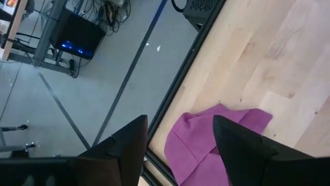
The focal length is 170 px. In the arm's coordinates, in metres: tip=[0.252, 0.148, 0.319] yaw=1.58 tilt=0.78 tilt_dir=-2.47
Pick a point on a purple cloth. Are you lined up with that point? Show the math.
Purple cloth: at (206, 150)
Where the gripper would land if lowered vertically: (246, 131)
Offset right in the image ≈ -0.085 m
Offset up in the image ≈ -0.041 m
Image right, in the arm's axes = (cos(yaw), sin(yaw)) = (cos(1.58), sin(1.58)) = (-0.009, 1.000)
Image up, in the arm's axes = (-sin(yaw), cos(yaw)) = (-1.000, -0.009)
Move = offset right × image right + offset up × image up = -0.085 × (-0.009, 1.000) + (-0.041) × (-1.000, -0.009) = (0.042, -0.085) m
New position = tip + move = (0.252, 0.148) + (0.042, -0.085) = (0.294, 0.063) m
Length of the move = √(0.042² + (-0.085)²) = 0.095 m
Lined up (within 0.02 m)? 0.095 ≥ 0.02, so no
